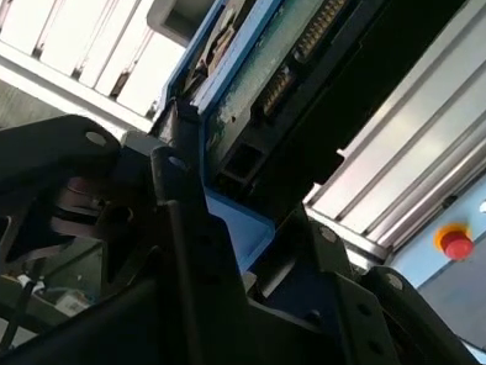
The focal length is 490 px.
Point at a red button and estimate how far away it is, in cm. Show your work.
Position in the image: (458, 247)
Edges: (446, 233), (467, 257)
Apparent size = sqrt((467 - 446)^2 + (257 - 233)^2) = 32 px
Physical size: about 3.2 cm
Depth = focal length * physical size / apparent size = 490 * 3.2 / 32 = 49.0 cm
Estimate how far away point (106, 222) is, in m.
0.110
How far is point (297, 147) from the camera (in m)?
0.123
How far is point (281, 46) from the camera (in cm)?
12.6
